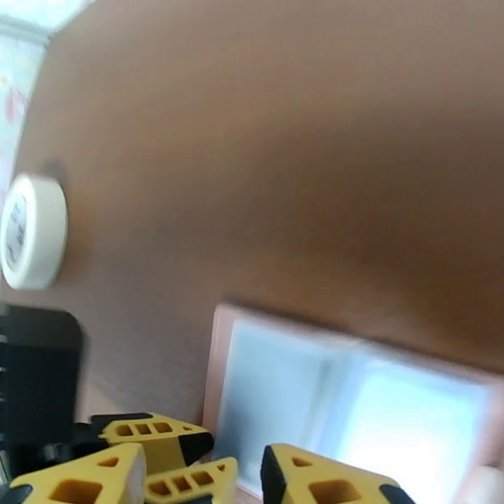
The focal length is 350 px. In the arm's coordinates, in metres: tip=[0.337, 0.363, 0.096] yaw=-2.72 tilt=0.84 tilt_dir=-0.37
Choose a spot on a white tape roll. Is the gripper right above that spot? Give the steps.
White tape roll: at (34, 217)
Going straight down, the gripper lands at: (328, 389)
Offset right in the picture ~ -0.250 m
Offset up in the picture ~ 0.120 m
Picture right, in the arm's axes = (cos(yaw), sin(yaw)) = (cos(-2.72), sin(-2.72)) = (-0.912, -0.409)
Picture up, in the arm's axes = (-sin(yaw), cos(yaw)) = (0.409, -0.912)
Move = offset right * picture right + offset up * picture up = -0.250 * (-0.912, -0.409) + 0.120 * (0.409, -0.912) = (0.277, -0.007) m
New position = tip + move = (0.337, 0.363) + (0.277, -0.007) = (0.614, 0.356) m
Length of the move = sqrt(0.277**2 + (-0.007)**2) = 0.277 m
Lined up (within 0.02 m)? 0.277 >= 0.02, so no
